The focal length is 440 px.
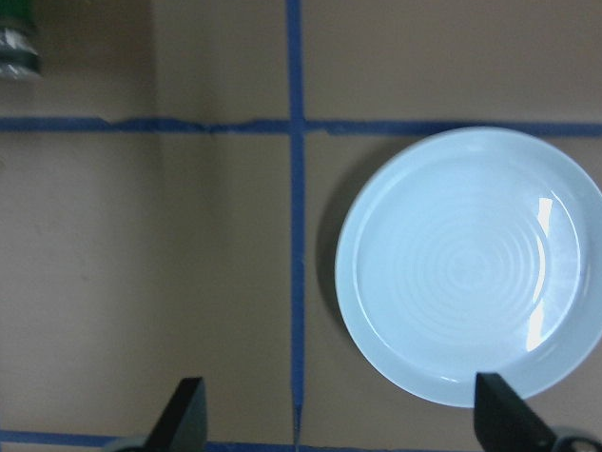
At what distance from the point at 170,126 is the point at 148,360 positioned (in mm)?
176

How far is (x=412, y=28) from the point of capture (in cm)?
28.8

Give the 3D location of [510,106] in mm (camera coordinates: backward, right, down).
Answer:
(-293, 140, -80)

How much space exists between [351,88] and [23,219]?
256mm

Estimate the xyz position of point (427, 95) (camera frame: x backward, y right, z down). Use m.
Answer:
(-0.295, 0.085, -0.088)

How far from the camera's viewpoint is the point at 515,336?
313mm

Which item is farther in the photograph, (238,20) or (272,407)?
(272,407)

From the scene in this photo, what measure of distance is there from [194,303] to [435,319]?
176 mm

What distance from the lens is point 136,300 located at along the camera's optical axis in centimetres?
33.0

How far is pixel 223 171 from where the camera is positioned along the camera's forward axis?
0.310 meters

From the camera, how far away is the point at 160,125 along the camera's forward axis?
1.009 ft

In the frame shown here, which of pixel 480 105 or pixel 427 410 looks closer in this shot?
pixel 480 105

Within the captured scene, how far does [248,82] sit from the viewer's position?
0.983 ft

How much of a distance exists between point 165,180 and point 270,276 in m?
0.102

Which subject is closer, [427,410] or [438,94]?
[438,94]

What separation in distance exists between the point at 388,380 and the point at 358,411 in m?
0.034

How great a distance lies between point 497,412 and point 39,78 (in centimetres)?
33.8

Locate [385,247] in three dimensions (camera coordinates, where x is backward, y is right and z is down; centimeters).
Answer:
(-30.8, 5.9, 1.5)

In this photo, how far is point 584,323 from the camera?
0.306 m

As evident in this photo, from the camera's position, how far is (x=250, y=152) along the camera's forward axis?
30.7cm

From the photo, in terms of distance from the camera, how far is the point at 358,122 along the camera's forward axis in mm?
300
